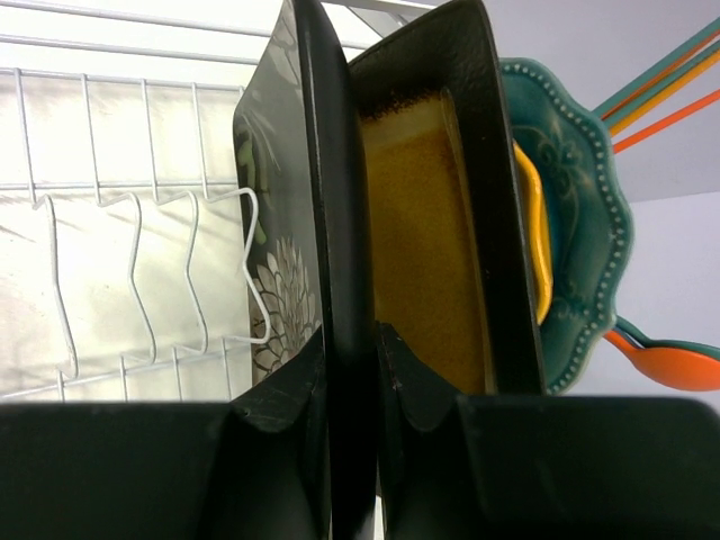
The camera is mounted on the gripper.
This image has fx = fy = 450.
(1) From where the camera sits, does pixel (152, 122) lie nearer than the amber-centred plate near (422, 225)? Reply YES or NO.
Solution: NO
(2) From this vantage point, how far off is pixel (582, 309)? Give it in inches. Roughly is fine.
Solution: 8
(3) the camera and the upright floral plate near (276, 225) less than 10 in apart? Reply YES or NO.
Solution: YES
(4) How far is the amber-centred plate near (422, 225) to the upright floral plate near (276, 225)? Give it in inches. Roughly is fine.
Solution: 3
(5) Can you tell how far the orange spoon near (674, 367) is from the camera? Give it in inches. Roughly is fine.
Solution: 9
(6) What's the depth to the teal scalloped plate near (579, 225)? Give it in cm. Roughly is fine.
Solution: 19
